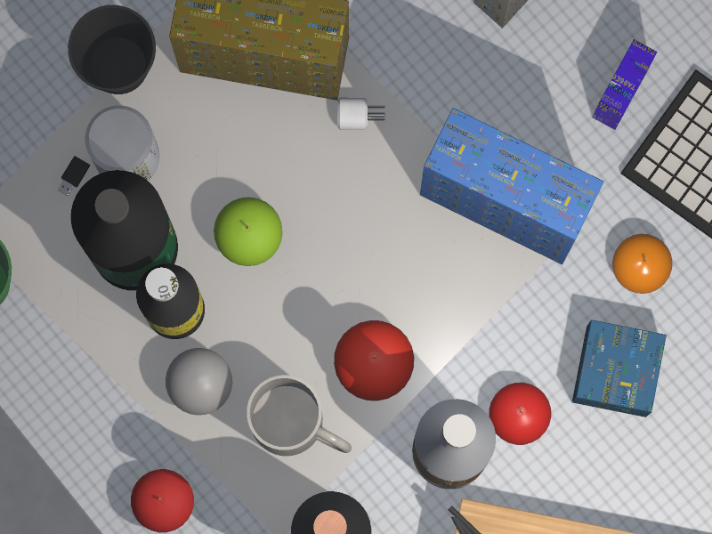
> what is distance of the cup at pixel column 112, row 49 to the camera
It's roughly 3.3 m from the lens.
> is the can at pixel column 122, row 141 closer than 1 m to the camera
No
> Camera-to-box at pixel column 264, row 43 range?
It's about 3.1 m away.
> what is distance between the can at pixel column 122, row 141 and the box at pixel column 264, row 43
approx 0.2 m
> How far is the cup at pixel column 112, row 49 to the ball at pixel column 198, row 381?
I get 0.4 m.
